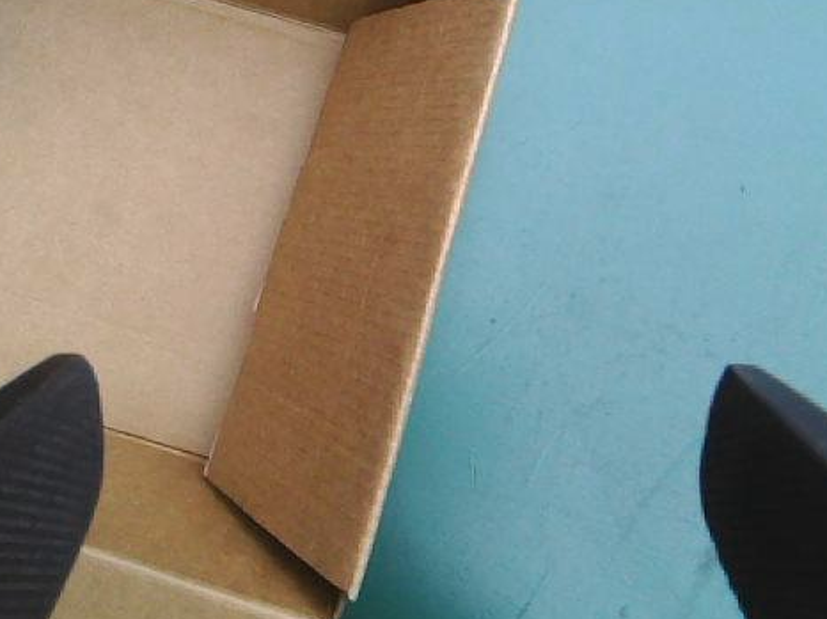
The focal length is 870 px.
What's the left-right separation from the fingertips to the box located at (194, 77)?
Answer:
87 mm left
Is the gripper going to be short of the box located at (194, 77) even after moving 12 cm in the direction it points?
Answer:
yes
